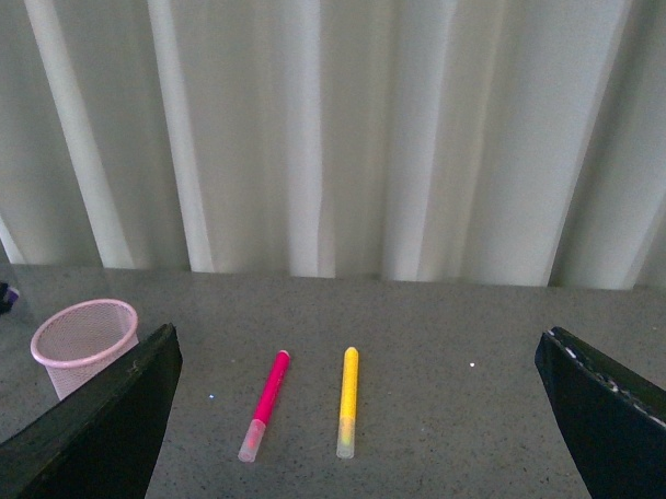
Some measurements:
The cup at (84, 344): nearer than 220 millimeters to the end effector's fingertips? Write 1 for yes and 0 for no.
0

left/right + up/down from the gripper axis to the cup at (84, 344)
left 235 millimeters; down 230 millimeters

